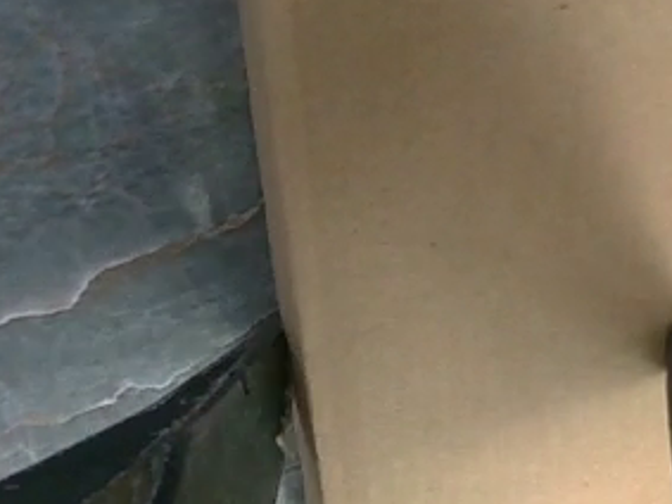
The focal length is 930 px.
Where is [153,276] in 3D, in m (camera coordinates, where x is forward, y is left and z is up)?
(0.145, 0.027, -0.004)

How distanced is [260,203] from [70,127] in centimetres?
2.9

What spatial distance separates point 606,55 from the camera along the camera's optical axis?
113mm

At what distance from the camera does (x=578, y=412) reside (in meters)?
0.146

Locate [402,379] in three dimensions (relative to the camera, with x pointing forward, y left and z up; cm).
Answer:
(13.3, -1.0, -1.8)

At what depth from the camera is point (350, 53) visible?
10.6cm

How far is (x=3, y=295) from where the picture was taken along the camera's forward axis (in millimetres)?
139

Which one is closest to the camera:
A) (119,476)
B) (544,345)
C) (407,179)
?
(119,476)

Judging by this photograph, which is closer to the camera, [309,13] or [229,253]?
[309,13]

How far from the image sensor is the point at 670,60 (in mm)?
116

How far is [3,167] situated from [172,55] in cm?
2.6

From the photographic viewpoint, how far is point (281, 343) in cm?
14.7

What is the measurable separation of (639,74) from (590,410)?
5.8cm

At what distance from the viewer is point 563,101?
0.378 feet

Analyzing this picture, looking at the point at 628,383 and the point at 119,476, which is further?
the point at 628,383

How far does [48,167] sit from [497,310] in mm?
63

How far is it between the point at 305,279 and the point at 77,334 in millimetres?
44

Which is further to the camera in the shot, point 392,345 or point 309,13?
point 392,345

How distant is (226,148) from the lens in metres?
0.137

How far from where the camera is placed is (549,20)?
0.109m

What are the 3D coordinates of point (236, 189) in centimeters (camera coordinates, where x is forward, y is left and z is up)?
(14.1, 1.4, 0.9)

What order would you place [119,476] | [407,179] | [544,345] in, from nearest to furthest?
[119,476] → [407,179] → [544,345]

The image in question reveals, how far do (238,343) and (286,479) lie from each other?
45 millimetres
